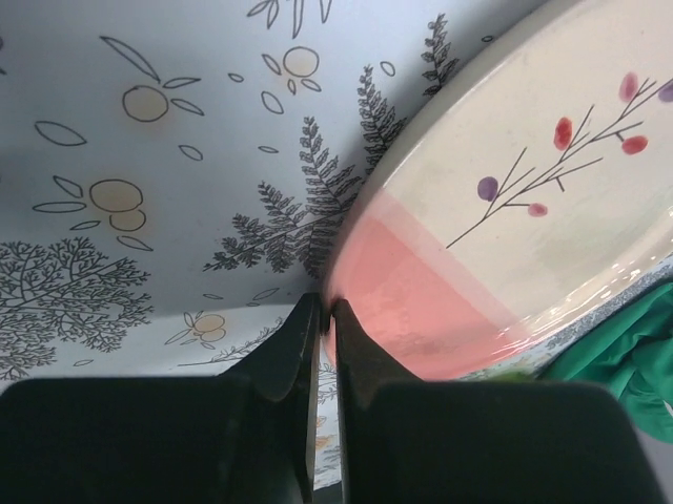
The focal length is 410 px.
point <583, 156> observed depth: 15.9 centimeters
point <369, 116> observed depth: 10.5 centimeters
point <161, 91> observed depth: 8.2 centimeters
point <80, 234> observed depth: 9.9 centimeters
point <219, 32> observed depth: 7.8 centimeters
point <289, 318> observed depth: 11.7 centimeters
